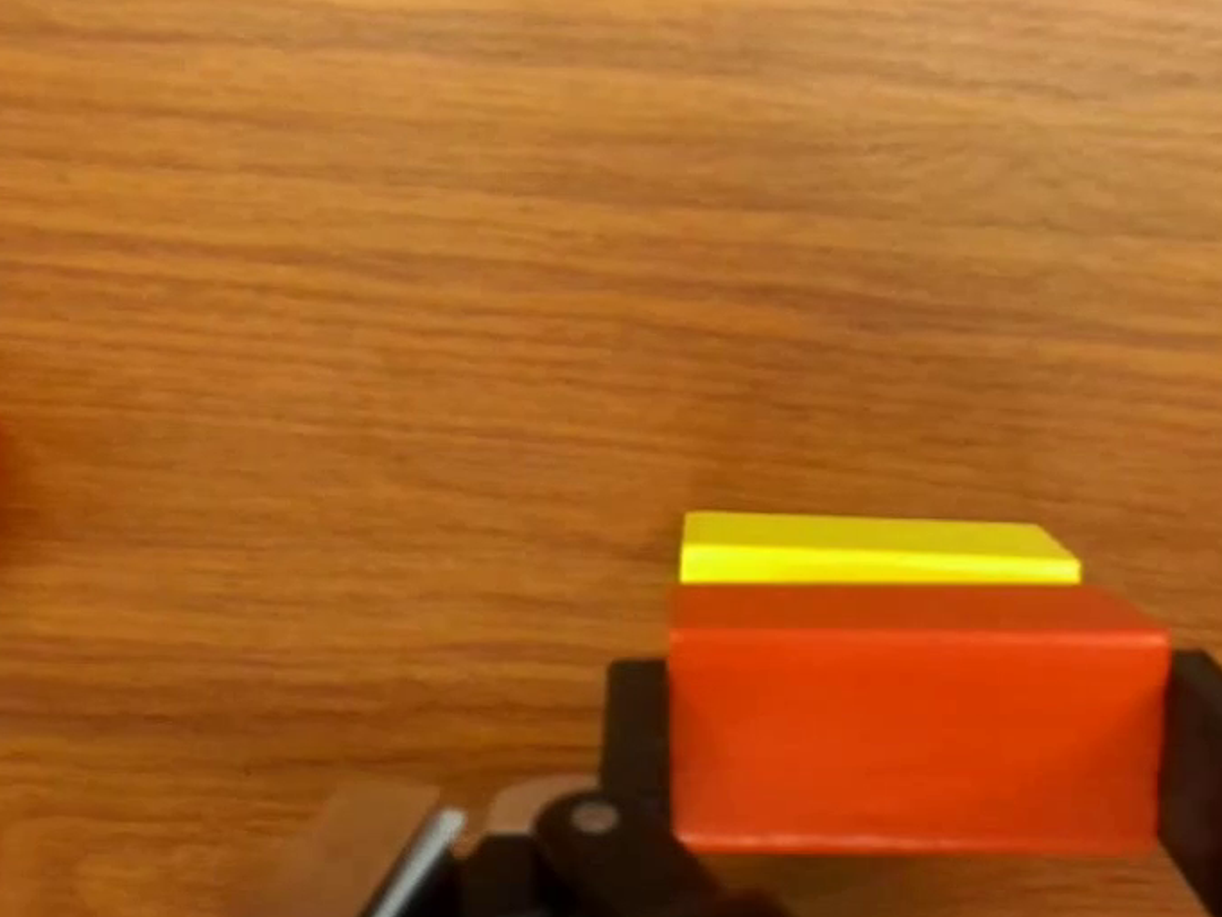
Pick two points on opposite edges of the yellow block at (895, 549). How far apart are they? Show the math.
Actual size: about 5.9 cm
Edges: (681, 548), (1068, 551)
Size in pixels = sqrt((1068 - 681)^2 + (551 - 548)^2) = 387 px
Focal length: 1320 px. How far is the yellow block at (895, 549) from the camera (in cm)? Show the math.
Distance from the camera = focal length * actual size / size in pixels = 1320 * 5.9 / 387 = 20.1 cm
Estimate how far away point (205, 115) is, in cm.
21.6
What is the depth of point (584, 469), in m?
0.228
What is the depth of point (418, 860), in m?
0.113
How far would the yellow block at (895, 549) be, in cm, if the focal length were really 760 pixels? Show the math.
Distance from the camera = focal length * actual size / size in pixels = 760 * 5.9 / 387 = 11.6 cm
